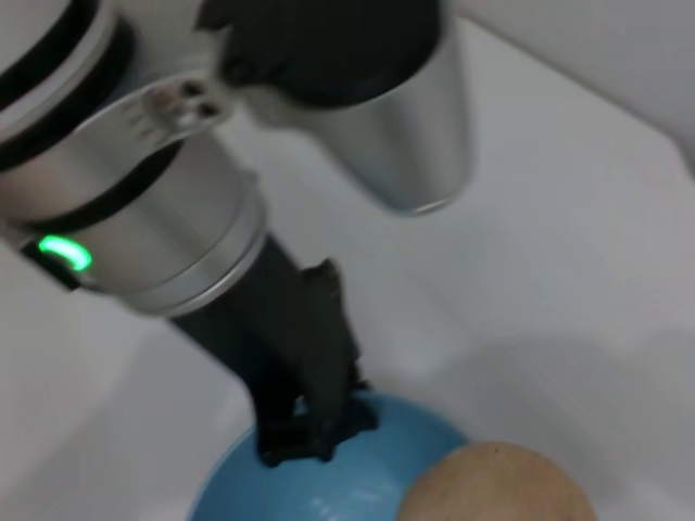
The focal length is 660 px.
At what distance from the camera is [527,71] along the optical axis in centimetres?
53.0

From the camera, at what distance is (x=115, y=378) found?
1.371 ft

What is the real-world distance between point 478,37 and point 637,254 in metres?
0.268

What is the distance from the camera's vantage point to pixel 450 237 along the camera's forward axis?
1.414 feet

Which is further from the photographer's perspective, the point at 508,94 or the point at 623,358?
the point at 508,94

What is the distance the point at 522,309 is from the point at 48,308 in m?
0.326

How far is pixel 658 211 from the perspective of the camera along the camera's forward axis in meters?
0.416

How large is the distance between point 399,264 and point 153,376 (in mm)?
170

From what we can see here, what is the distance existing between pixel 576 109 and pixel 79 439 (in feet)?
1.329

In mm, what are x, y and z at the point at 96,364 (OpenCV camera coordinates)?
(-167, 66, 429)

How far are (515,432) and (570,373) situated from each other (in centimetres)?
4.6

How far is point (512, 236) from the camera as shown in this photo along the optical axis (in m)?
0.423

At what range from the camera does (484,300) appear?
394 millimetres

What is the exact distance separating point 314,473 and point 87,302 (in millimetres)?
233

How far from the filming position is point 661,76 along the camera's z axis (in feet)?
1.447

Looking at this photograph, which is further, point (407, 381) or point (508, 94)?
point (508, 94)

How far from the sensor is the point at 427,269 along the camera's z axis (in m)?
0.417

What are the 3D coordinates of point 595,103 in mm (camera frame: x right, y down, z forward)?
(178, -117, 490)

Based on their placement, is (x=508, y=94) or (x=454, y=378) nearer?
(x=454, y=378)

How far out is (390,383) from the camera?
0.372 metres

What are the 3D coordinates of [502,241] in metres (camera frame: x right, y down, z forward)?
(0.094, -0.013, 0.421)
